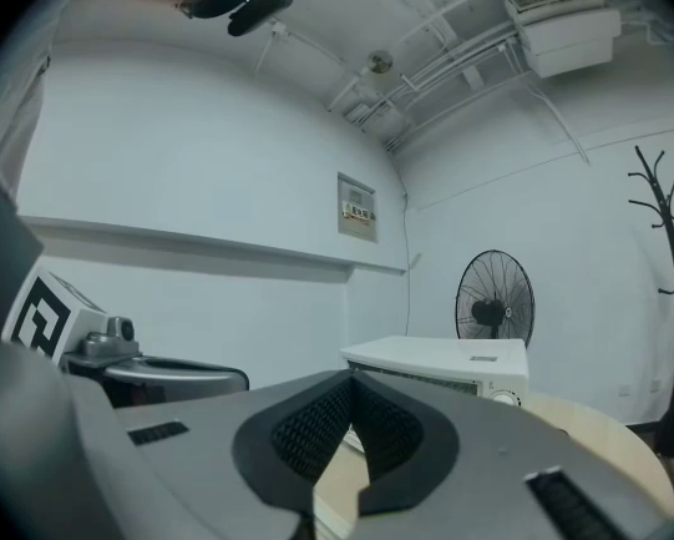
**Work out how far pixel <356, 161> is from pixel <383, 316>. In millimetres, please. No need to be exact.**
1485

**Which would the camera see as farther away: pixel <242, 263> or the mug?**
not in view

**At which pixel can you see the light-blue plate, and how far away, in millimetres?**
not found

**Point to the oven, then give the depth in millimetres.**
<451, 364>, 271 mm

